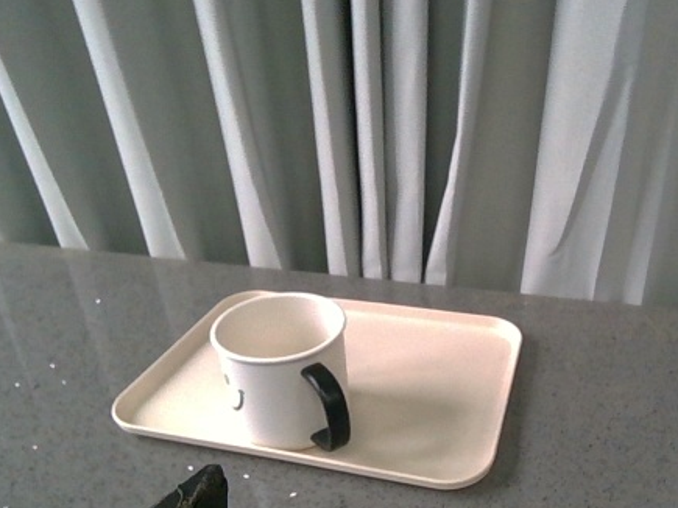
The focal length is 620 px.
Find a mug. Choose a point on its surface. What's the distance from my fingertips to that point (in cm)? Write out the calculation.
Where the fingertips would meet: at (482, 486), depth ≈ 10.0 cm
Mug: at (279, 343), depth ≈ 49.3 cm
Ahead = object depth - fingertip depth = 49.3 - 10.0 = 39.3 cm
Right of the fingertips ≈ -13.0 cm
Down from the fingertips ≈ -2.5 cm
Total distance = √(ahead² + right² + down²) = √(39.3² + (-13.0)² + (-2.5)²) = 41.5 cm
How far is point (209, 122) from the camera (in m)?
0.674
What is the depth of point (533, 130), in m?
0.591
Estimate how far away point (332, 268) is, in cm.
71.8
